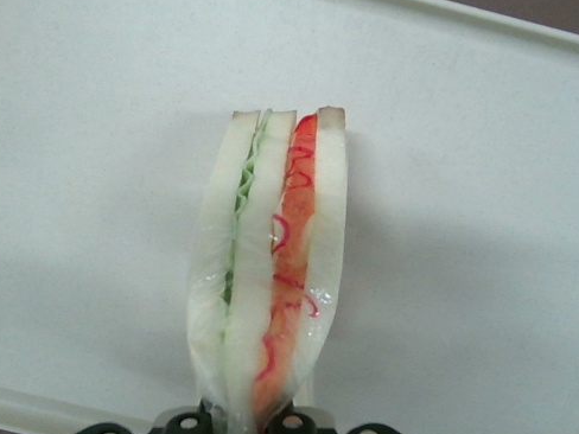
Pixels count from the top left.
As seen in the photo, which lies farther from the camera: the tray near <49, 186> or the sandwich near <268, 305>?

tray

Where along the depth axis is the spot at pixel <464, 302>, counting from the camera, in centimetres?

23.8

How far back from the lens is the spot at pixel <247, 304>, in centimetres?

13.6

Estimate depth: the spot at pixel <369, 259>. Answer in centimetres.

23.6

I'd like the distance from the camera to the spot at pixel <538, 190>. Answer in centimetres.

22.5

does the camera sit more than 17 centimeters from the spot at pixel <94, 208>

yes

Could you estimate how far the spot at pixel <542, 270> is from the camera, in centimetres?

23.3

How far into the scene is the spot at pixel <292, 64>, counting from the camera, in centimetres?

21.9

